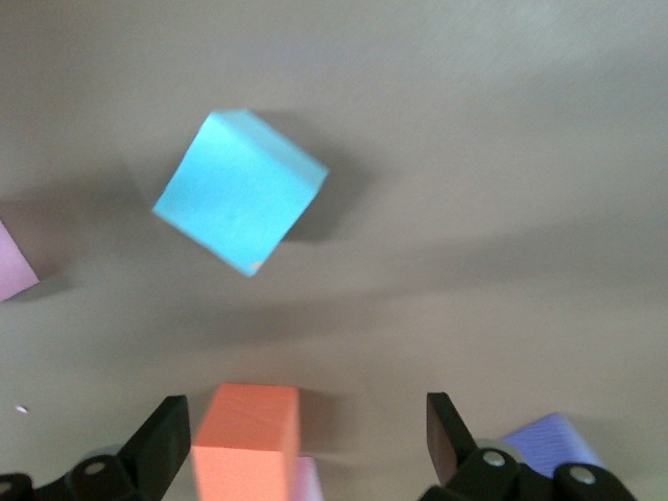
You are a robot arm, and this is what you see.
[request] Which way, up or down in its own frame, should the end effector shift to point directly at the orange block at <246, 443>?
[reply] down
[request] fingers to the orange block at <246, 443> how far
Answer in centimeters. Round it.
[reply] roughly 12 centimeters
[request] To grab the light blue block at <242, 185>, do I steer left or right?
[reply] left
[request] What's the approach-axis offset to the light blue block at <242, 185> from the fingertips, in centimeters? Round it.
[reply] roughly 4 centimeters
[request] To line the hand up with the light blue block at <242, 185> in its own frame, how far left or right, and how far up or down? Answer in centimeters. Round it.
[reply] 3 centimeters left, then 9 centimeters up
